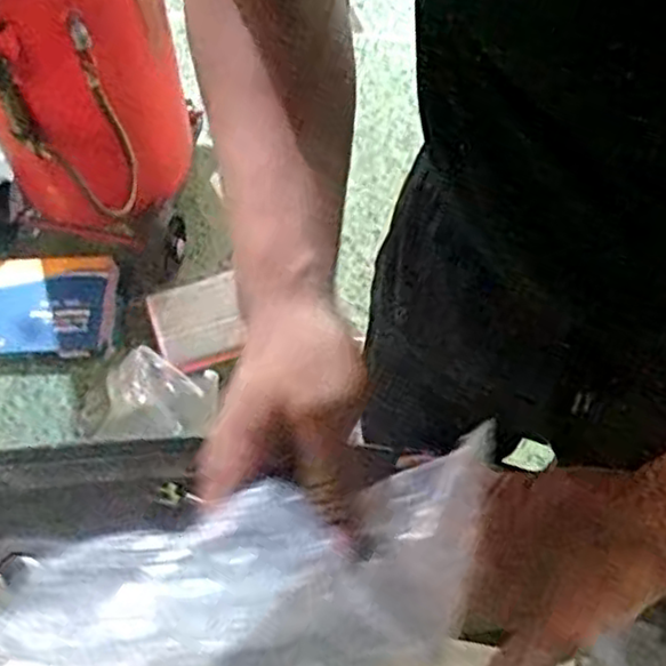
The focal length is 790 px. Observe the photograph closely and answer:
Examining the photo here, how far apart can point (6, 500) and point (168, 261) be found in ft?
3.139

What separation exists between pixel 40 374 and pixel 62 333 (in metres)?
0.088

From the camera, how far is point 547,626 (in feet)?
1.360

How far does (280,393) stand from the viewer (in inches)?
13.36

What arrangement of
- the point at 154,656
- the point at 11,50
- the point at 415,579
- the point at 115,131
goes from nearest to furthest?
the point at 154,656, the point at 415,579, the point at 11,50, the point at 115,131

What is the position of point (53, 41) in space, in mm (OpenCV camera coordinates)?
(-420, -437, 1151)

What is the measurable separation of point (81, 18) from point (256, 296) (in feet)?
3.152

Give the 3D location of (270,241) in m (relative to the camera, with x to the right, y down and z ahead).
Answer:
(-0.031, -0.045, 0.386)

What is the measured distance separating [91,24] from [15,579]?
852 mm

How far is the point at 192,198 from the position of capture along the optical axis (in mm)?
1658

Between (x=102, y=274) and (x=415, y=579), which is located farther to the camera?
(x=102, y=274)

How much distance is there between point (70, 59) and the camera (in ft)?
3.886

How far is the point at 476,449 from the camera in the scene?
0.378 metres

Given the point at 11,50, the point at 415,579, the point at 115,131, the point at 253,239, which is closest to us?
the point at 415,579

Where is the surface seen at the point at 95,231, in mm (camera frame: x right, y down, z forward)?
(-452, -193, 1473)

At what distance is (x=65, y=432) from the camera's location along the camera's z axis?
142.5 cm

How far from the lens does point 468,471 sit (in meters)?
0.376

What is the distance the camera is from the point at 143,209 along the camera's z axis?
59.68 inches

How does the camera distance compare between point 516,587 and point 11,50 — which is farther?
point 11,50

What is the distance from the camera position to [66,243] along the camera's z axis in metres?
1.603

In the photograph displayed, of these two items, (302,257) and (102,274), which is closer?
(302,257)

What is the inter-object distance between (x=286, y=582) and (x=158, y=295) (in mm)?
1292

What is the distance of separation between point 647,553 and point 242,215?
27.0 cm
